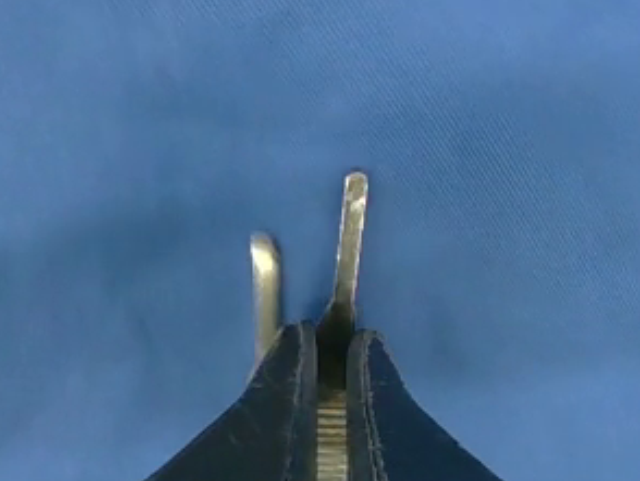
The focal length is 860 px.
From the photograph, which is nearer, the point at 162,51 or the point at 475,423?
the point at 162,51

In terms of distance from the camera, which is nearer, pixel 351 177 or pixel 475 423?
pixel 351 177

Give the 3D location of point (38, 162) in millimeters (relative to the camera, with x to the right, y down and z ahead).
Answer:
(-44, -12, 136)

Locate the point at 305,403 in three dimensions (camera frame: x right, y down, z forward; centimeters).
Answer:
(-0.2, 2.1, 10.9)

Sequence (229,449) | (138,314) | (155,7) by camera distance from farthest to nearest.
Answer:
(138,314) > (155,7) > (229,449)

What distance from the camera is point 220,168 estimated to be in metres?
0.138

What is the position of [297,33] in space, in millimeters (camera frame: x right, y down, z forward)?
(-3, -31, 130)

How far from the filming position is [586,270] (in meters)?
0.151

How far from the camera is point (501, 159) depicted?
0.140m

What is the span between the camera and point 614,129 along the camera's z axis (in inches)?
5.48

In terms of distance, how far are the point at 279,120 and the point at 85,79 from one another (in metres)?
0.030

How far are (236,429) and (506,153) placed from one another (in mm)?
69

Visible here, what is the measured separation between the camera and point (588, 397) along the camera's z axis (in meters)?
0.163

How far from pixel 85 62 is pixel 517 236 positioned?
0.249 feet

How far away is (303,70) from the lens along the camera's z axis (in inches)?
5.20

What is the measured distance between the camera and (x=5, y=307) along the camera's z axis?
0.147 meters

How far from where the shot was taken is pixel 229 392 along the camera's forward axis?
15.7 centimetres

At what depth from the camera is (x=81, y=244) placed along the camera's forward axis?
143 millimetres

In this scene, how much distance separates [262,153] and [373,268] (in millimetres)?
28

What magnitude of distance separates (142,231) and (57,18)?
0.036 metres

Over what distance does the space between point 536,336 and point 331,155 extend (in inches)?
2.05

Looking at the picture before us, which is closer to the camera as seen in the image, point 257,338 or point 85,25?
point 85,25

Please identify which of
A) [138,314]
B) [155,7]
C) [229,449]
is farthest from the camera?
[138,314]
